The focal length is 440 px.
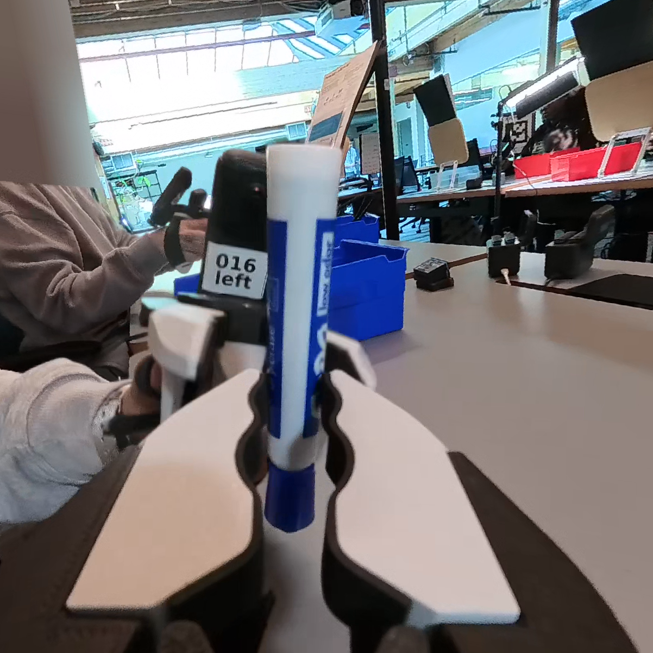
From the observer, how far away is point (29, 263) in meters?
0.907

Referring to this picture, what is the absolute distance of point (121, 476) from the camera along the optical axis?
81 mm

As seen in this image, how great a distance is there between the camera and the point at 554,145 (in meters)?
3.102

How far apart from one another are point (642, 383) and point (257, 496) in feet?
1.317

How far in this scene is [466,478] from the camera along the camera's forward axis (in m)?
0.087

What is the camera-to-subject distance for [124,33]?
5515 millimetres

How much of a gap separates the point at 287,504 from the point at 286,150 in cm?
10.3

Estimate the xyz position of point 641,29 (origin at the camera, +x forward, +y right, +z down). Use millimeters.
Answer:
(1702, 1017, -930)

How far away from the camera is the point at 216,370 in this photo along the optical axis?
0.225 m

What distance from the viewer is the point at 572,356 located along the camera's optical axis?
44.4 centimetres

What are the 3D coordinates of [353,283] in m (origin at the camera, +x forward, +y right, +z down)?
(0.540, 0.030, -0.043)

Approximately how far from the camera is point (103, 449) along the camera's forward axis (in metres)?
0.302

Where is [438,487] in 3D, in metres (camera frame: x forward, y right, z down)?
(0.084, 0.022, 0.033)

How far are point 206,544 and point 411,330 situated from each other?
0.539 m

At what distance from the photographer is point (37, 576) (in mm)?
59
